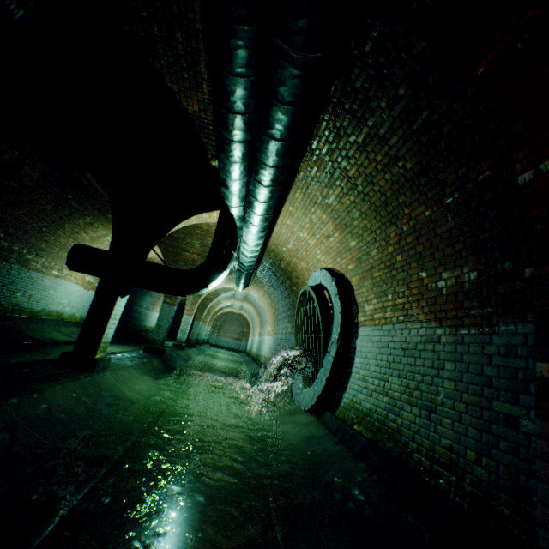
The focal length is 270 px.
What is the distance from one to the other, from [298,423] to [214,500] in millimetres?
3044

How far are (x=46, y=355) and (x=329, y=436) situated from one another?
8.01m

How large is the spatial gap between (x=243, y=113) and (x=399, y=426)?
4.31 m

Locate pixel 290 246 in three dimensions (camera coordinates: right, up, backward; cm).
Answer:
(48, 84, -827)

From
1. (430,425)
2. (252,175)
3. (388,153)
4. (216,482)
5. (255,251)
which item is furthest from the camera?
(255,251)

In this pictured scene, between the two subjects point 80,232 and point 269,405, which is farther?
point 80,232

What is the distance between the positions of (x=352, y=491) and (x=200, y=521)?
169 cm

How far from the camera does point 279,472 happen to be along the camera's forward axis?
11.6ft

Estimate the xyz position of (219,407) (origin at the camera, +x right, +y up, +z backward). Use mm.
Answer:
(-1341, -3212, -6652)

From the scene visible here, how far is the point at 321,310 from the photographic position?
5934 millimetres

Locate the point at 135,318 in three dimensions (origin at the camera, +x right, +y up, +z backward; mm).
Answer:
(-10640, -3372, -20953)

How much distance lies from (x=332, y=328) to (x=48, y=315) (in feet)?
38.5

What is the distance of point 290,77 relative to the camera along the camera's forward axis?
7.85 ft

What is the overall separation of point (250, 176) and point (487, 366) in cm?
369

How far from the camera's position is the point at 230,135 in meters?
3.76

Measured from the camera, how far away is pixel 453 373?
2801 millimetres

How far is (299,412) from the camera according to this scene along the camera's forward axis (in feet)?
20.4

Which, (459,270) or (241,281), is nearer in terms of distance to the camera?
(459,270)

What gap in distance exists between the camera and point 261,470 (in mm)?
3521

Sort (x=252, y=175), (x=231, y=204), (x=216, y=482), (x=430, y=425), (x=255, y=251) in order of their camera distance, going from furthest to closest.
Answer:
(x=255, y=251), (x=231, y=204), (x=252, y=175), (x=216, y=482), (x=430, y=425)

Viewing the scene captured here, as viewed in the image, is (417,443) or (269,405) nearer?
(417,443)

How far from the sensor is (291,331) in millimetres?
10758

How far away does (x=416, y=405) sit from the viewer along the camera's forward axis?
320 centimetres
